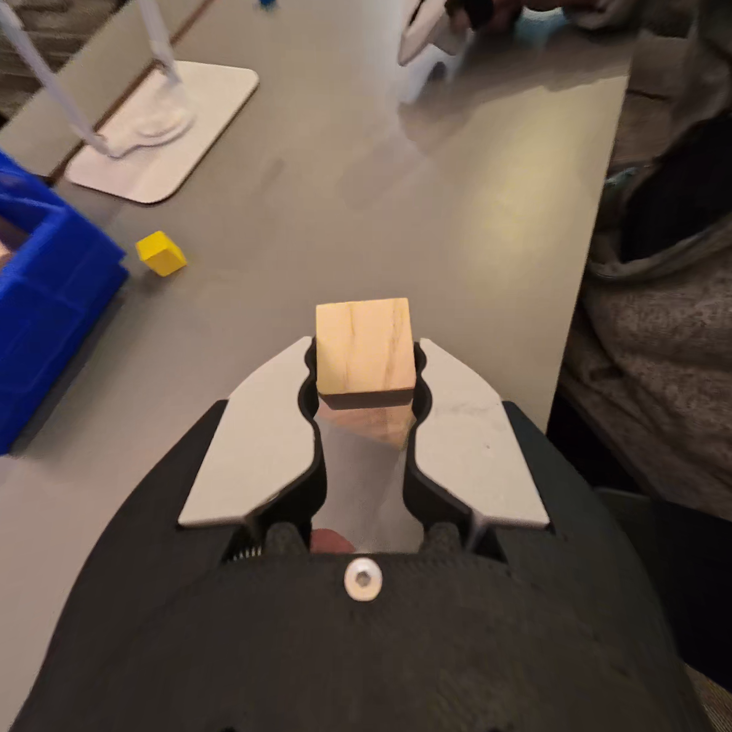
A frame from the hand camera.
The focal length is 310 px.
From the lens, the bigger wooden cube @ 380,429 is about 8.6in away.
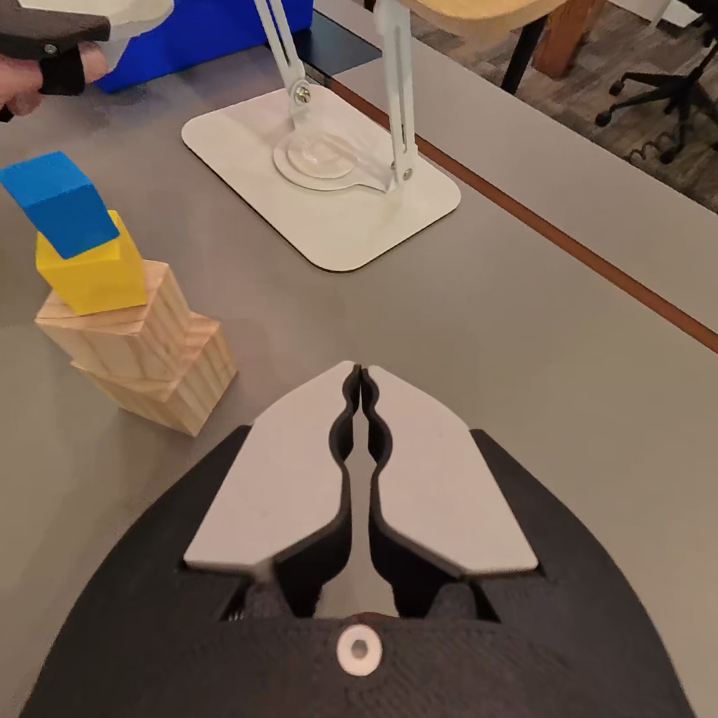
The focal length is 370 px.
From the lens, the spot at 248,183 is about 13.0in away.
